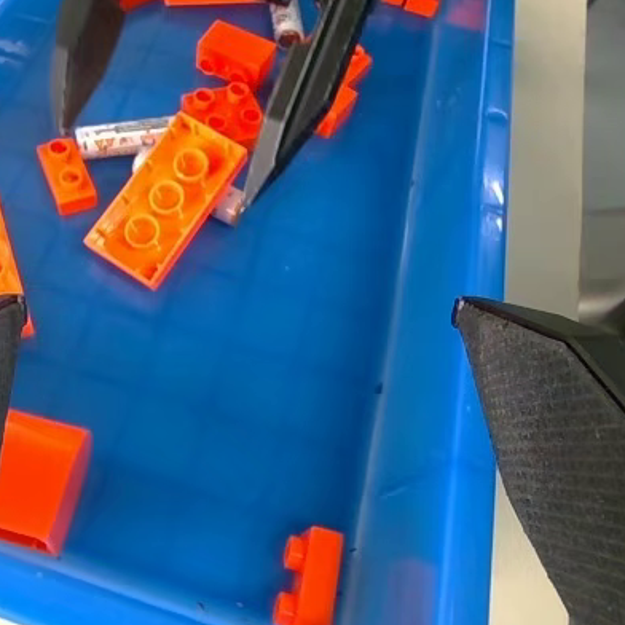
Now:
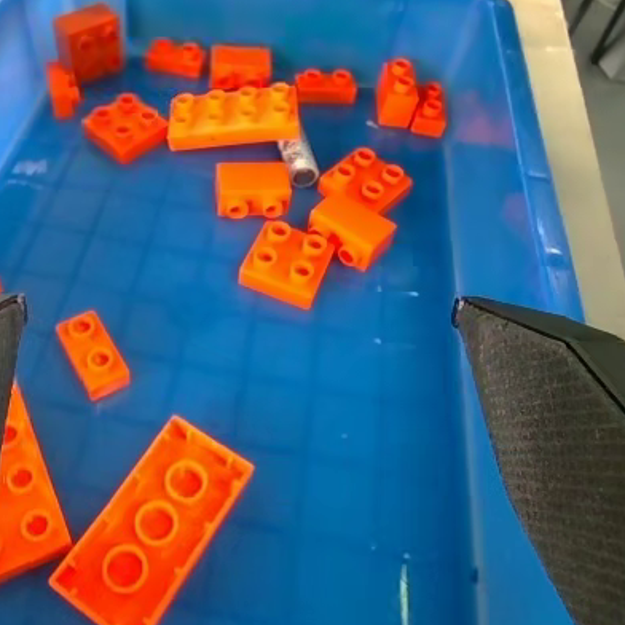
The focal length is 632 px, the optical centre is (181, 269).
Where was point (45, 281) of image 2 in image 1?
[31, 111]
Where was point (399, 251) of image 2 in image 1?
[369, 117]
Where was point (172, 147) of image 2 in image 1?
[167, 1]
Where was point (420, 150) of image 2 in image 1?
[409, 28]
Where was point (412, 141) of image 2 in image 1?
[403, 17]
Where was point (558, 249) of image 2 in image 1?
[502, 108]
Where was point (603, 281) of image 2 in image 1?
[560, 165]
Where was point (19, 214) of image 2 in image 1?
[13, 49]
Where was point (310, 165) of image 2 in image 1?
[296, 27]
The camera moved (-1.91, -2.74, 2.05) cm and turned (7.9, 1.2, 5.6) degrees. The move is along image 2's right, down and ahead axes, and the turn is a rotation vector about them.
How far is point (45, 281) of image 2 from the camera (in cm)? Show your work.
Match in image 1: (31, 111)
Lens distortion: small
Without the rotation = (31, 111) rotated by (-7.9, -1.2, -5.6) degrees = (10, 216)
Disparity in y = 216 - 281 = -65 px
Pixels from centre = 216 - 269 = -53 px
Depth = (focal length × move down - pixels from centre × move ahead) / disparity = (632 × (-2.74) - (-53) × 2.05) / (-65) = (-1731.68 - (-108.65)) / (-65) = -1623.03 / (-65) = 25.0 cm
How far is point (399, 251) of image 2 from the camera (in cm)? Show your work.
Match in image 1: (369, 117)
Lens distortion: small
Without the rotation = (369, 117) rotated by (-7.9, -1.2, -5.6) degrees = (339, 191)
Disparity in x = 339 - 399 = -60 px
Pixels from centre = 339 - 181 = 158 px
Depth = (focal length × move right - pixels from centre × move ahead) / disparity = (632 × (-1.91) - 158 × 2.05) / (-60) = (-1207.12 - 323.9) / (-60) = -1531.02 / (-60) = 25.5 cm
